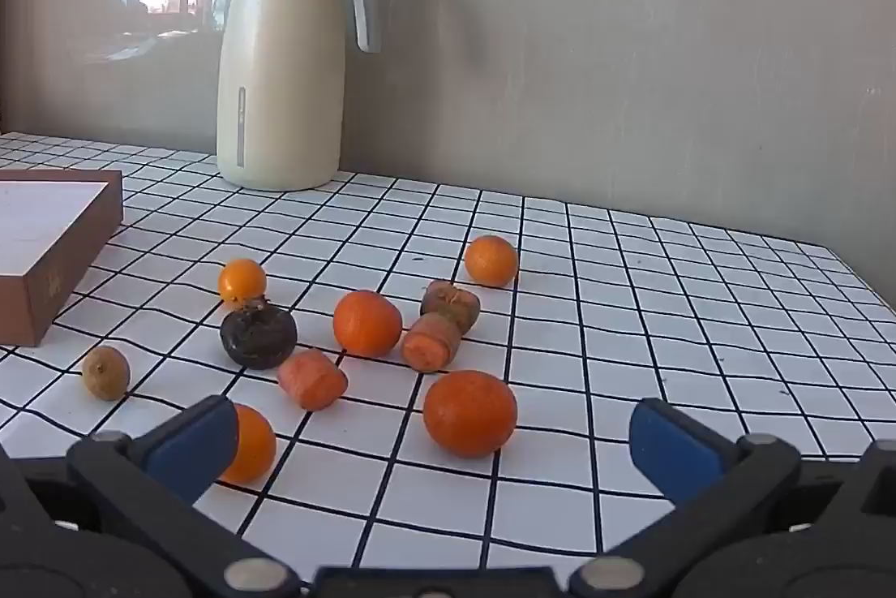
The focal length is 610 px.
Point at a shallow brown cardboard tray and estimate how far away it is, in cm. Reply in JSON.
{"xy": [6, 310], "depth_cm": 29.4}
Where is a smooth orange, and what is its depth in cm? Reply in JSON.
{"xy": [471, 409], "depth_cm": 26.6}
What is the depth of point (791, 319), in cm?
44.9
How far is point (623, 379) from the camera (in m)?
0.354
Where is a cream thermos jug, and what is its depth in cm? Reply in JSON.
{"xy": [286, 32], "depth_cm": 54.8}
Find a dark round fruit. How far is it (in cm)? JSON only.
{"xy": [259, 336], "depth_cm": 32.1}
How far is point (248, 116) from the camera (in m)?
0.571
